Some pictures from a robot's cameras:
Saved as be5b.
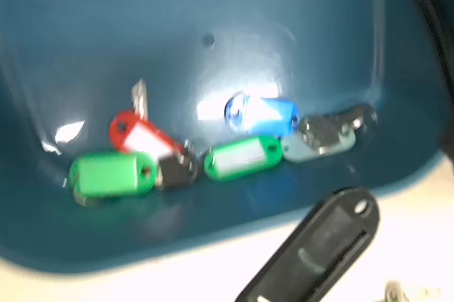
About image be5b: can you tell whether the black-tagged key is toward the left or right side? right
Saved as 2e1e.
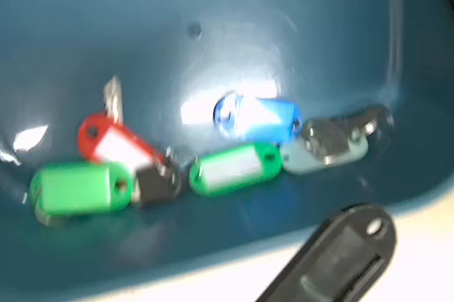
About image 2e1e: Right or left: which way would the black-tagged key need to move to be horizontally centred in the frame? left
